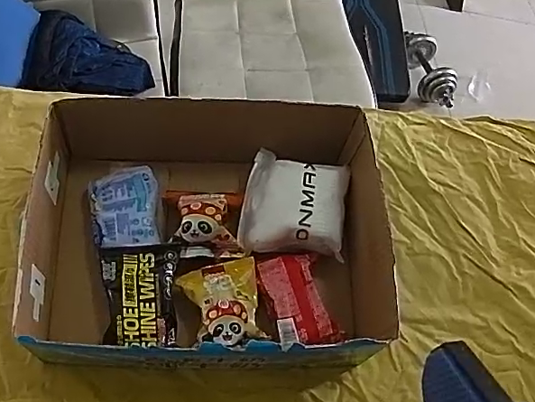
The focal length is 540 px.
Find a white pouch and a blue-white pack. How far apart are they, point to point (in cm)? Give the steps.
White pouch: at (293, 202), depth ≈ 56.1 cm
Blue-white pack: at (124, 207), depth ≈ 57.7 cm
Offset in the image plane ≈ 17.8 cm
Depth offset = 57.7 - 56.1 = 1.6 cm
Distance = sqrt(offset in the image plane^2 + depth offset^2) = sqrt(17.8^2 + 1.6^2) = 17.9 cm
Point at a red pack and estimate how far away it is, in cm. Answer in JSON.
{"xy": [293, 294], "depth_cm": 53.9}
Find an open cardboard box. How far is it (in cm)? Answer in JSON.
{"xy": [361, 192], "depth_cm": 56.7}
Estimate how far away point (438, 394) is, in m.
0.099
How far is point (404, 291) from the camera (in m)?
0.579
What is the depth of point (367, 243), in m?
0.542
